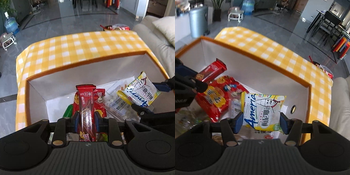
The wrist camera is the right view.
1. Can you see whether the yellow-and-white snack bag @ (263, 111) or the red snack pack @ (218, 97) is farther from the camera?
The red snack pack.
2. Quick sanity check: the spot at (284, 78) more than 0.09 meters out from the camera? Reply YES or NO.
YES.
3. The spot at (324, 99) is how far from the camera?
35.1 centimeters.
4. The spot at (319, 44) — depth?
194.1 centimeters.
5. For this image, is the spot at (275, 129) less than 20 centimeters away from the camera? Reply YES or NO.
YES.
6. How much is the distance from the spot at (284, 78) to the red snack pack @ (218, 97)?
15.2 centimeters.
